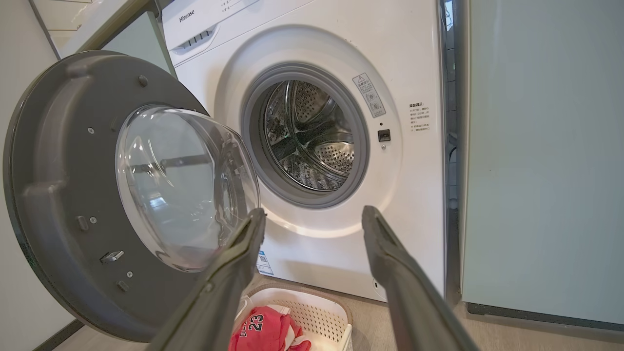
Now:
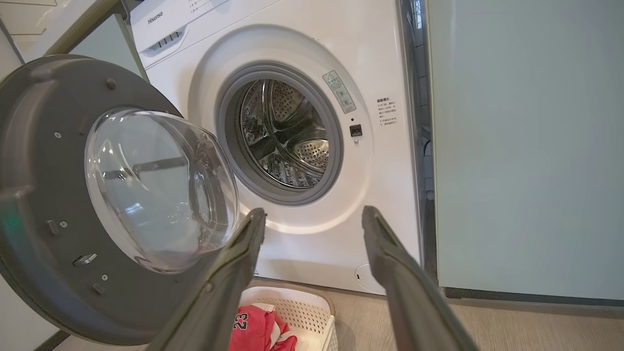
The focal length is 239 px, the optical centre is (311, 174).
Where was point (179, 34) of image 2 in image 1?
[209, 33]
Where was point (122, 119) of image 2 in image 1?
[152, 116]
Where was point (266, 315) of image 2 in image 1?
[281, 317]
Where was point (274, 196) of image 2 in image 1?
[294, 197]
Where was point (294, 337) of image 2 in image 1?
[308, 342]
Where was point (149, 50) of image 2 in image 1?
[179, 48]
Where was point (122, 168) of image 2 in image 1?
[150, 164]
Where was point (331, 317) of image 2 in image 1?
[349, 325]
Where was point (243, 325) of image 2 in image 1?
[258, 327]
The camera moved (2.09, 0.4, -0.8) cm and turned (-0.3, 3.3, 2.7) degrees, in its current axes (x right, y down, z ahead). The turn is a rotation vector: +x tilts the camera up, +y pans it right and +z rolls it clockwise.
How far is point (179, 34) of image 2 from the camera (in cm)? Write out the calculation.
In image 1: (209, 33)
Lens distortion: small
Corrected for the turn = (209, 33) rotated by (0.3, -3.3, -2.7) degrees = (185, 33)
Shift in x = 185 − 179 = 6 px, too small to triangulate
Depth ≈ 50.6 cm
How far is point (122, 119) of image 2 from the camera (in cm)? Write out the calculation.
In image 1: (152, 116)
Lens distortion: small
Corrected for the turn = (152, 116) rotated by (0.3, -3.3, -2.7) degrees = (128, 120)
Shift in x = 128 − 122 = 6 px, too small to triangulate
Depth ≈ 34.7 cm
